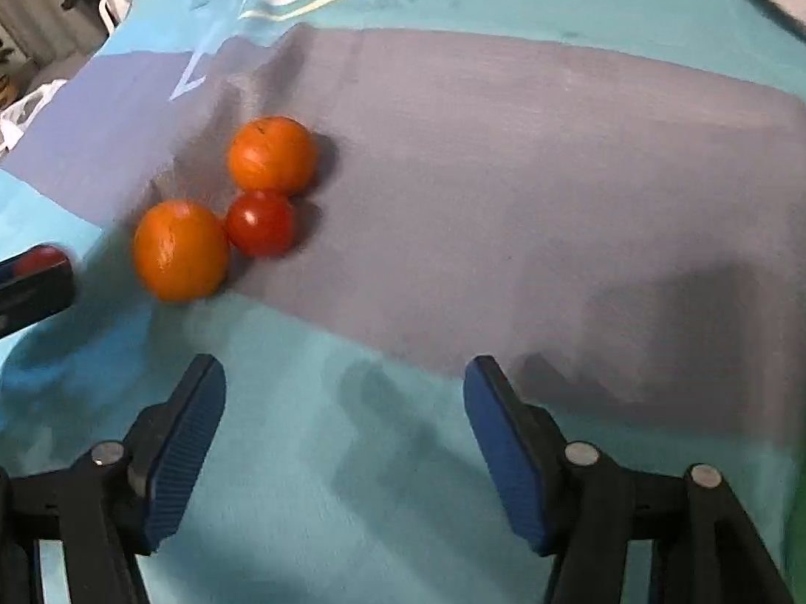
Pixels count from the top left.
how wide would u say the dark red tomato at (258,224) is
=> roughly 3.1 cm
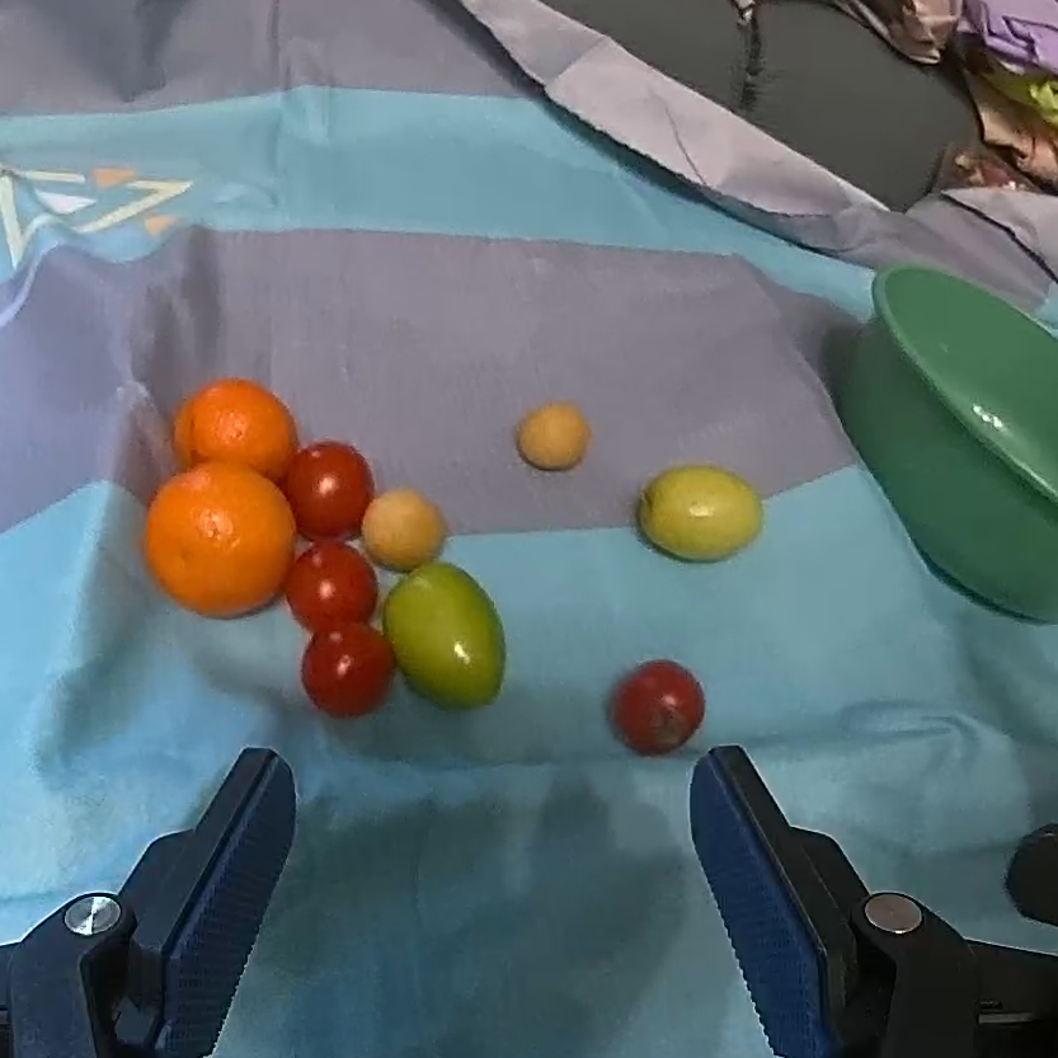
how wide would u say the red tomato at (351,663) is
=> roughly 2.5 cm
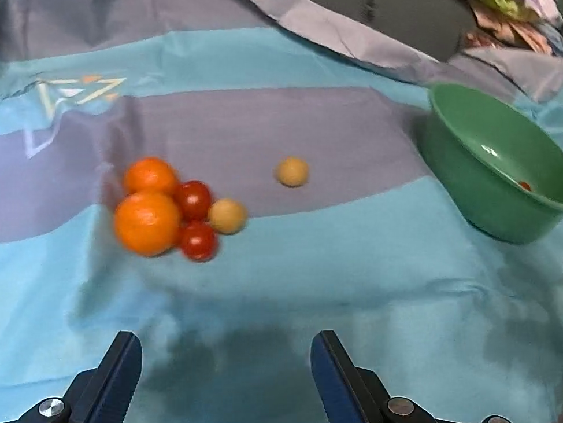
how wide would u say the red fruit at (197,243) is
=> roughly 2.6 cm
